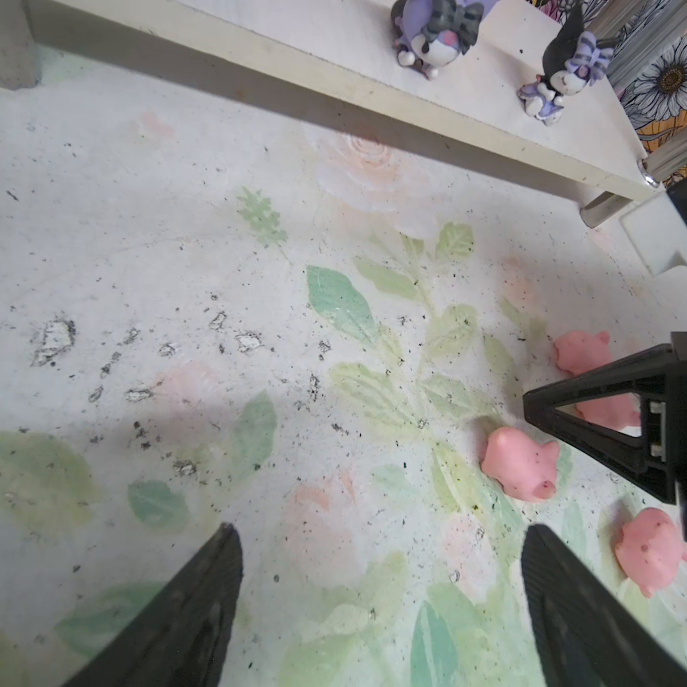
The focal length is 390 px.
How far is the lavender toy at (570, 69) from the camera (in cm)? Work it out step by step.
True size ≈ 3.8 cm
Edge pixels: (544, 52), (592, 84)
Size in pixels = √((592 − 544)² + (84 − 52)²) = 58 px
Depth = focal length × true size / size in pixels = 390 × 3.8 / 58 = 25.6 cm
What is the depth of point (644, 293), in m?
0.425
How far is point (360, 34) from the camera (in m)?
0.204
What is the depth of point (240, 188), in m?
0.209
